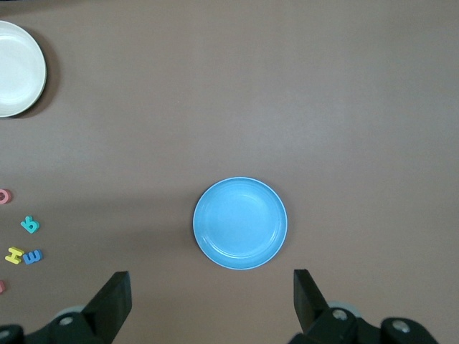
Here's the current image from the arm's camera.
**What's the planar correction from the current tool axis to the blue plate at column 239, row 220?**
34 mm right; 91 mm down

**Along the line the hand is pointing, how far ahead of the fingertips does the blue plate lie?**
425 mm

